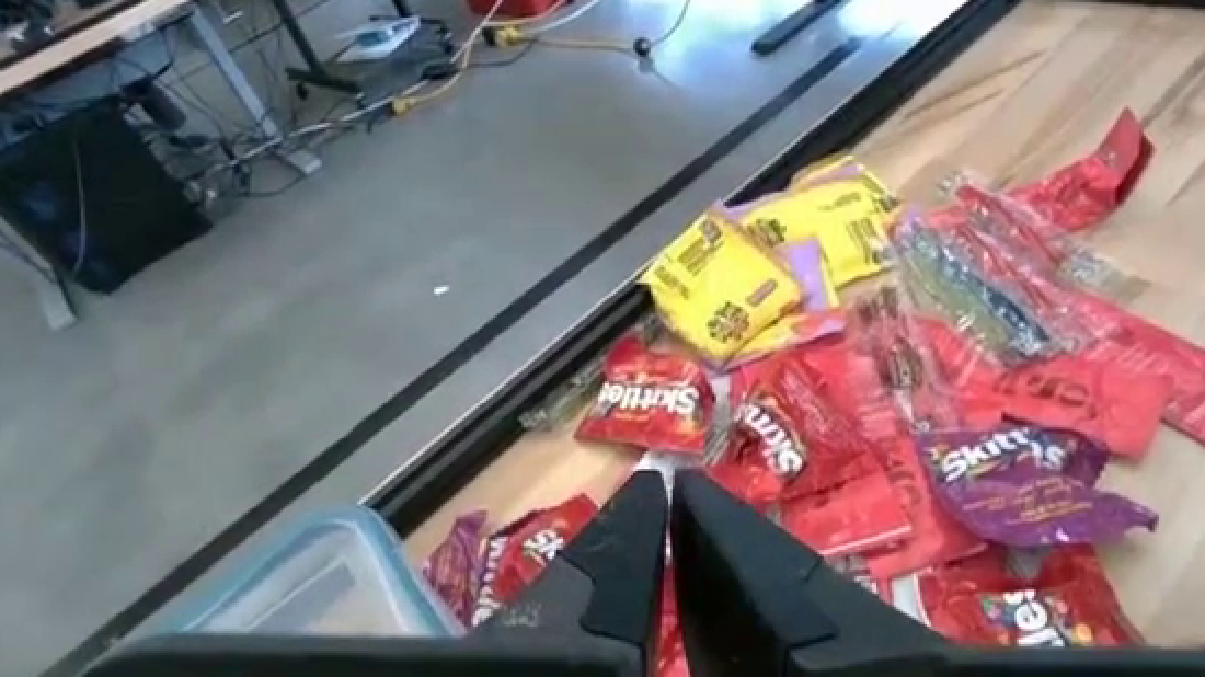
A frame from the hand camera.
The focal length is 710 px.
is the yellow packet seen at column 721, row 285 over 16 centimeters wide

no

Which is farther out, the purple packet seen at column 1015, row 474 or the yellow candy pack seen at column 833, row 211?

the yellow candy pack

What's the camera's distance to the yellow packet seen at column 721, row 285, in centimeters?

around 38.4 centimeters

